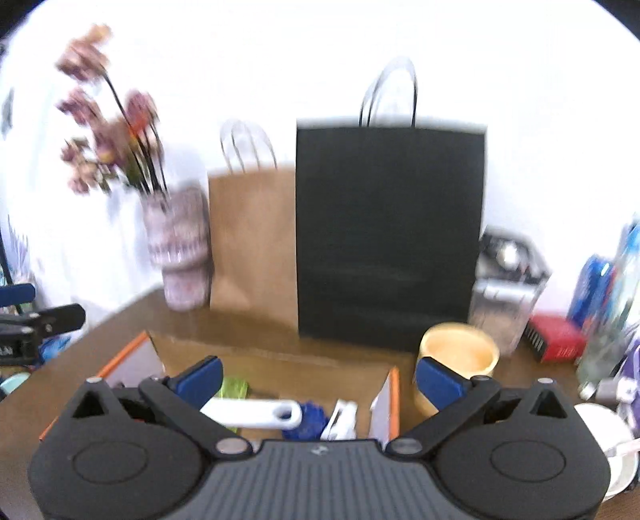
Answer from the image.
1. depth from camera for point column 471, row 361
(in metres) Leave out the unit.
0.321
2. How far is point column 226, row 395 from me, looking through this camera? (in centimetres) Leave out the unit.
32.6
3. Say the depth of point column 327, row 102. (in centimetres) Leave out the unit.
42.3
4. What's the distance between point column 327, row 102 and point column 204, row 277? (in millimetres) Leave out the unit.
409
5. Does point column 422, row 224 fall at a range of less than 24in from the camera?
yes
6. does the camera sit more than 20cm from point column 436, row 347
yes
